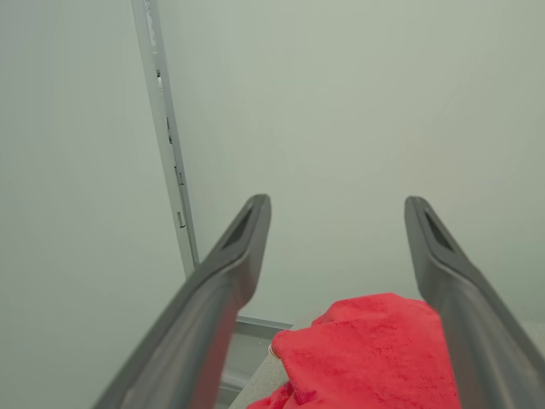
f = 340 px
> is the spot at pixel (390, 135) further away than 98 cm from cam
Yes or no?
No
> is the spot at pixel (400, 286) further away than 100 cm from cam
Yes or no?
No
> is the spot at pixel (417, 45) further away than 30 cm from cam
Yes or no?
Yes
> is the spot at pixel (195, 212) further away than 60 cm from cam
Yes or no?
Yes
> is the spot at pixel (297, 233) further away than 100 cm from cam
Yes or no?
No
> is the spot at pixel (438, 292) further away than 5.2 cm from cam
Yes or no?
Yes
